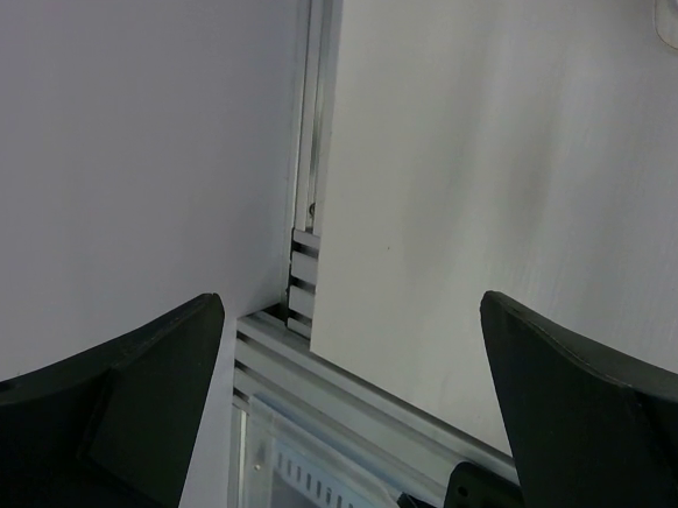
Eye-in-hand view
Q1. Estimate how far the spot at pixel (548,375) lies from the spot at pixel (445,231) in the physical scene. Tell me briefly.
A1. Around 171 mm, point to point.

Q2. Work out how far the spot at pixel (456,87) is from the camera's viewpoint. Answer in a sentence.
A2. The depth is 241 mm.

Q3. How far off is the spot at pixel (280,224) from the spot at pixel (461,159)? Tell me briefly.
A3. Around 184 mm, point to point.

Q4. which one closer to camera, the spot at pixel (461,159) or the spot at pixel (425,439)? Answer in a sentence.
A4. The spot at pixel (461,159) is the nearer one.

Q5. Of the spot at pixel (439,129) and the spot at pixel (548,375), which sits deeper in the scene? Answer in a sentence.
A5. The spot at pixel (439,129) is farther.

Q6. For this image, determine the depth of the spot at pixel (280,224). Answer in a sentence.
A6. It's about 386 mm away.

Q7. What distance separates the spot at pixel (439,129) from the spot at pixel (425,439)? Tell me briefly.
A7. Estimated: 200 mm.

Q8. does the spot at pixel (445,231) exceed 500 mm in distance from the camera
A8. No

